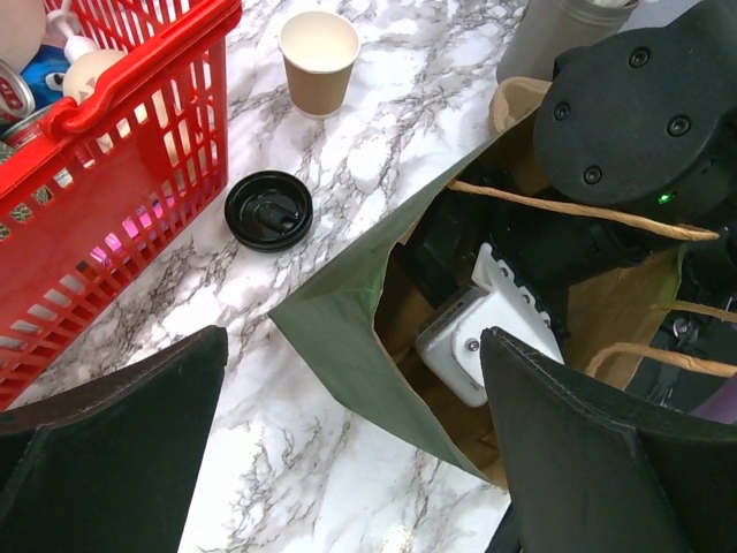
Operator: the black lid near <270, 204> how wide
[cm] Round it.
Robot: Best guess: 9 centimeters.
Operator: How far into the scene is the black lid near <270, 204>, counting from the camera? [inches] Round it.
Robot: Depth: 19 inches.
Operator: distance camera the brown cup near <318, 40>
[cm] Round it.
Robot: Maybe 49 centimeters.
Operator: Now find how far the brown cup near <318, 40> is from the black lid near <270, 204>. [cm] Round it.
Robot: They're about 19 centimeters apart.
